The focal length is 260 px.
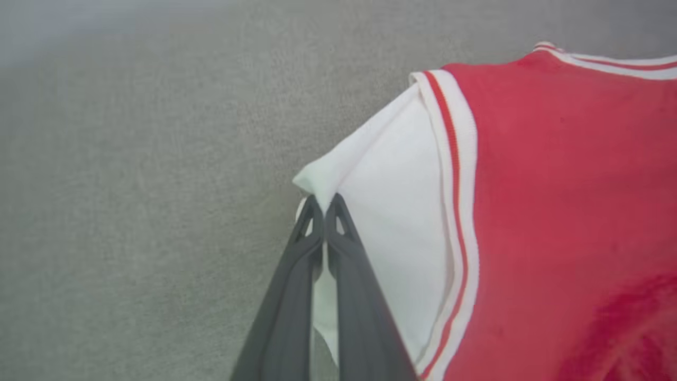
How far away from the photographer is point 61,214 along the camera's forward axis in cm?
17.8

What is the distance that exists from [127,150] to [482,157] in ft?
0.843

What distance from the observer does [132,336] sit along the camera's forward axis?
0.524 ft

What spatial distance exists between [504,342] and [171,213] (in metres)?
0.231

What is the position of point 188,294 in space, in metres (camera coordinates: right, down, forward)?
(-0.096, 0.072, 0.166)

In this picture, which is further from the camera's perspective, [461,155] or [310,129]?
[310,129]

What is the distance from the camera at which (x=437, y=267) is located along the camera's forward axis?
15.0 cm

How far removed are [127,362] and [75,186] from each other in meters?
0.129

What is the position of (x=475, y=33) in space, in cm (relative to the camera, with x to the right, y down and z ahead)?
(12.6, -13.6, 22.9)

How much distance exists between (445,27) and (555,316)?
23.8 centimetres

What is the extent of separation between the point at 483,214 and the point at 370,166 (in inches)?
3.31

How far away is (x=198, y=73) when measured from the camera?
0.692 ft

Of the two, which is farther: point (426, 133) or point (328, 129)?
point (328, 129)

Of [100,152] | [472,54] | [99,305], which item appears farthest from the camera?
[472,54]

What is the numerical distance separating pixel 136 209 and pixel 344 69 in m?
0.187

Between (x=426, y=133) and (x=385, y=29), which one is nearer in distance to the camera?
(x=426, y=133)

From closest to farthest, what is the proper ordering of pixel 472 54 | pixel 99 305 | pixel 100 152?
pixel 99 305, pixel 100 152, pixel 472 54

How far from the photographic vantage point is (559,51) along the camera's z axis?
0.731ft

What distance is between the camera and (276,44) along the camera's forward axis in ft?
0.724

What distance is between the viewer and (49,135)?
195mm

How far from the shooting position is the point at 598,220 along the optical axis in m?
0.166

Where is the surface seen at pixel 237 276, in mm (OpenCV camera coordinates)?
(-64, 61, 169)

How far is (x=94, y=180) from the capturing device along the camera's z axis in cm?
18.4
